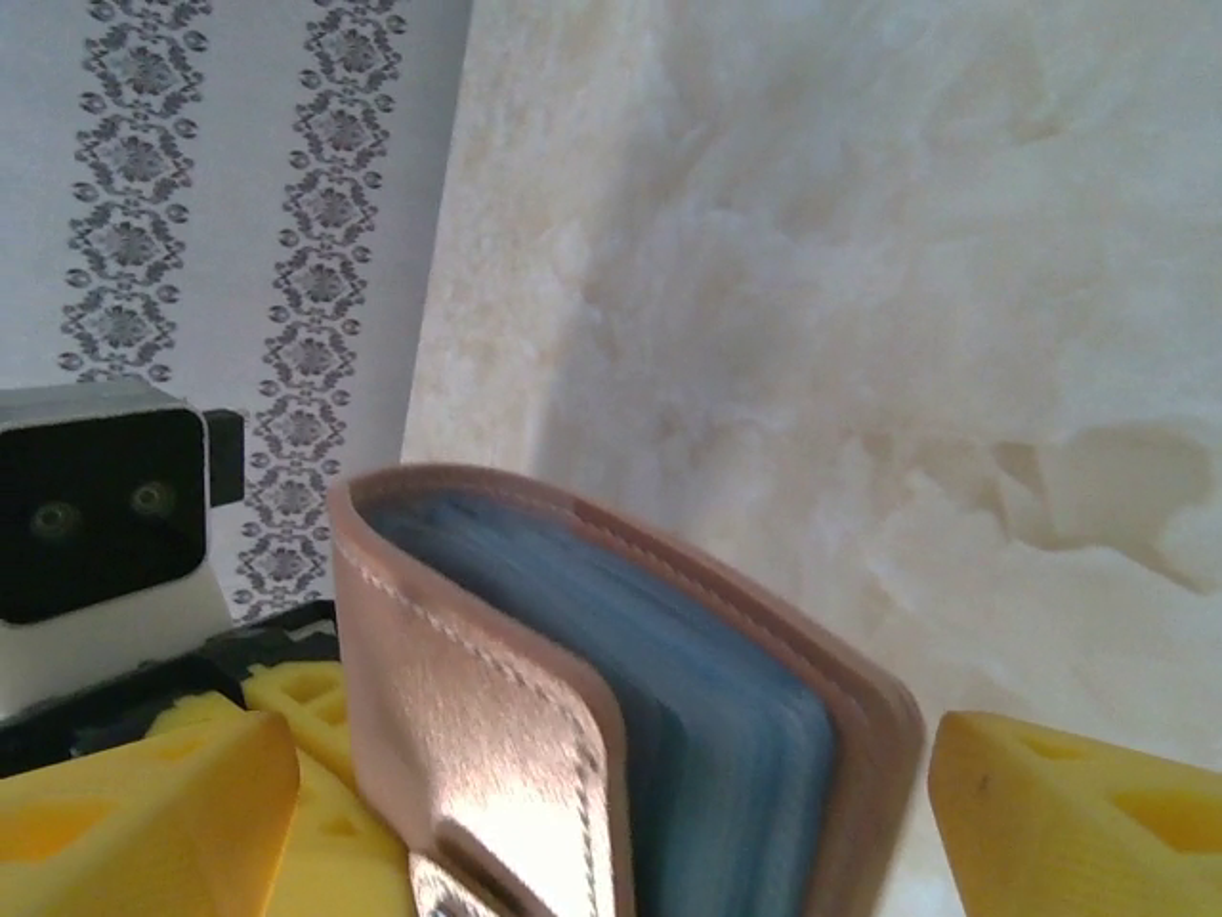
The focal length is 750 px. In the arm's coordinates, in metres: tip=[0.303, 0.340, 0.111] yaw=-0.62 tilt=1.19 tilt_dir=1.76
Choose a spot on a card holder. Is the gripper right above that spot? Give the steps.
Card holder: pixel (600, 730)
Going straight down, the gripper lands at: (616, 750)
Error right in the image ~ 0.025 m, ignoring height (the point only appears left of the landing spot because of the viewpoint)
Error up in the image ~ 0.005 m
Image right, in the arm's axes = (cos(yaw), sin(yaw)) = (cos(-0.62), sin(-0.62)) = (0.814, -0.581)
Image up, in the arm's axes = (-sin(yaw), cos(yaw)) = (0.581, 0.814)
Move = error right * image right + error up * image up = 0.025 * (0.814, -0.581) + 0.005 * (0.581, 0.814) = (0.023, -0.010) m
Goal = tip + move = (0.303, 0.340) + (0.023, -0.010) = (0.326, 0.330) m
Distance to move = sqrt(0.023**2 + (-0.010)**2) = 0.025 m
Lined up (within 0.02 m)? 0.025 >= 0.02, so no
